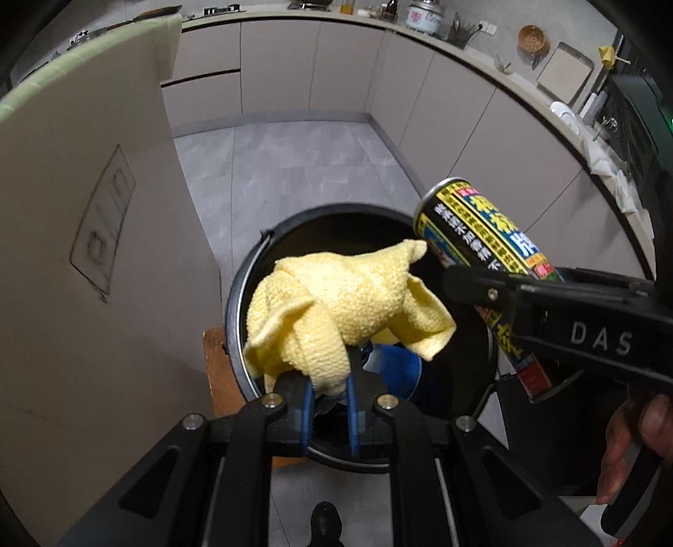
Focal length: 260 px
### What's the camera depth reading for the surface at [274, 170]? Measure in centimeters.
121.3 centimetres

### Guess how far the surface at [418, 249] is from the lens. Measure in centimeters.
12.5 centimetres

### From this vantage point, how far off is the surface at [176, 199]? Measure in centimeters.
46.7 centimetres

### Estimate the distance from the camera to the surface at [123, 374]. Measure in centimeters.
20.3 centimetres

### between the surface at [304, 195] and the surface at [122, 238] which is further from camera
the surface at [304, 195]

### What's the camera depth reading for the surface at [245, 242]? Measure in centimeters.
99.8 centimetres

